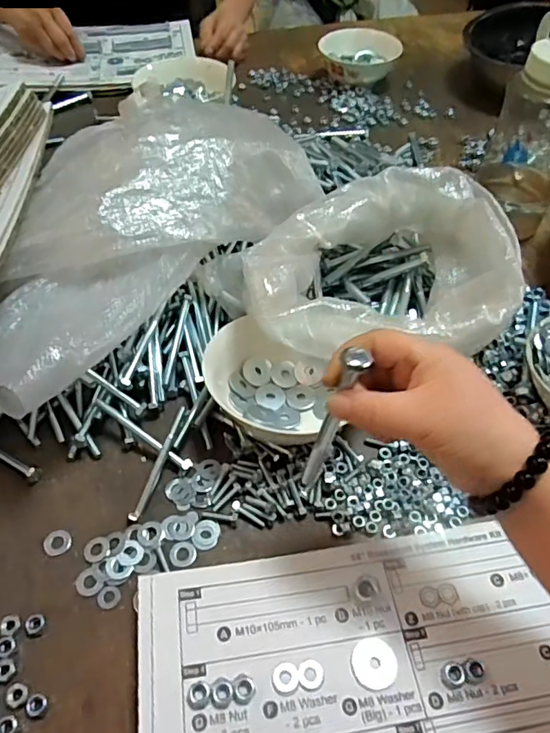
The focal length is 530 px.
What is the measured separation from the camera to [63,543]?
0.404m

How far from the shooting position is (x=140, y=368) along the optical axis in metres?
0.477

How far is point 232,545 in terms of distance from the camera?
0.407 m

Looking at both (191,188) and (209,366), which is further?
(191,188)

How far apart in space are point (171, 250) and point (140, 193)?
0.055 metres

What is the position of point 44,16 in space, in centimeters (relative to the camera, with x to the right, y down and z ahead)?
(-37.2, -56.4, 85.1)

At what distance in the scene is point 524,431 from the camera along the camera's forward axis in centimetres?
26.3

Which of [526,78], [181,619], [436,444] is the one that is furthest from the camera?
[526,78]

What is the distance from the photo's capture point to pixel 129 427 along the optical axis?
0.450 metres

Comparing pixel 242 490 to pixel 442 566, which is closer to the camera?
pixel 442 566

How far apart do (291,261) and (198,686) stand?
0.306 meters

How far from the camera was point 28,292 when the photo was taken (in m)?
0.446

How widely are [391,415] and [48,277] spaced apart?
33.6 cm

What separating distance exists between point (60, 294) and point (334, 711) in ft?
1.211

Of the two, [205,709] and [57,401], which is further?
[57,401]

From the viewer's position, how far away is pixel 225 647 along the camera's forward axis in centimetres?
34.0

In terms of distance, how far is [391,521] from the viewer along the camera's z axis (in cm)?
41.4

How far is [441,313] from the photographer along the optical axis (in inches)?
18.00

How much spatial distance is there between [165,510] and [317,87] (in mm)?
768

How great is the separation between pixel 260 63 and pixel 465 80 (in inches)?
14.63

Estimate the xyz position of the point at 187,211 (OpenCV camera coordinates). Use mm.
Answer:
(-80, -142, 483)

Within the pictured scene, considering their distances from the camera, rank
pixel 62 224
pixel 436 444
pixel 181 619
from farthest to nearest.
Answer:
pixel 62 224
pixel 181 619
pixel 436 444

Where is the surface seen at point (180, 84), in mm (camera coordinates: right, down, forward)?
(-147, -441, 825)
